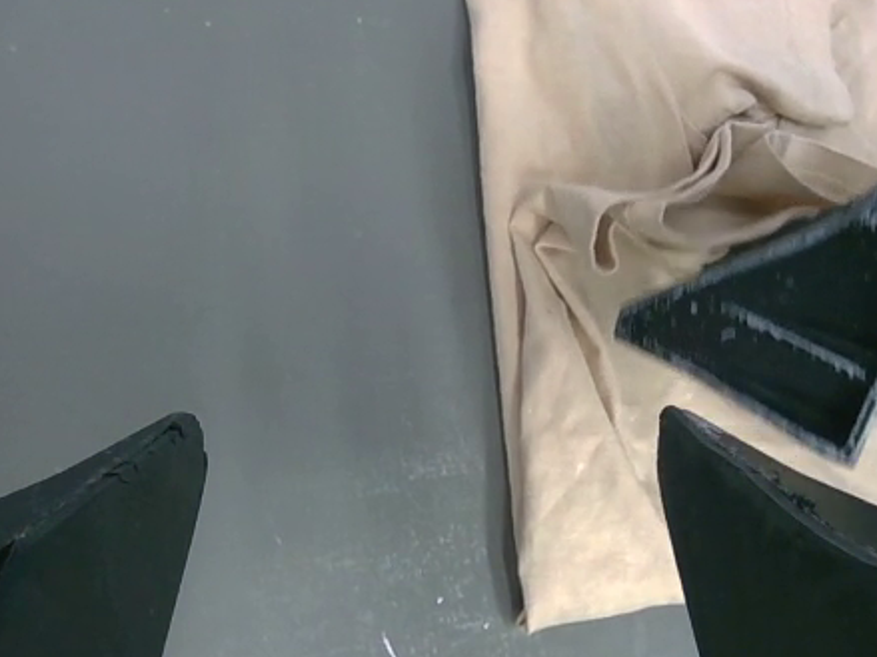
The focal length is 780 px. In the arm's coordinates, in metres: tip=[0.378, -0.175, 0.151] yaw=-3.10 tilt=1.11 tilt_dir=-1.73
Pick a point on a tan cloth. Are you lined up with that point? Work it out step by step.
Tan cloth: pixel (680, 4)
Going straight down, the gripper lands at: (289, 457)
Gap right in the picture ≈ 0.161 m
Gap up in the picture ≈ 0.197 m
Picture right, in the arm's axes = (cos(yaw), sin(yaw)) = (cos(-3.10), sin(-3.10)) = (-0.999, -0.042)
Picture up, in the arm's axes = (-sin(yaw), cos(yaw)) = (0.042, -0.999)
Move = gap right × picture right + gap up × picture up = 0.161 × (-0.999, -0.042) + 0.197 × (0.042, -0.999) = (-0.153, -0.204) m
New position = tip + move = (0.378, -0.175) + (-0.153, -0.204) = (0.225, -0.379) m
Length of the move = √((-0.153)² + (-0.204)²) = 0.255 m
Lined up (within 0.02 m)? 0.255 ≥ 0.02, so no
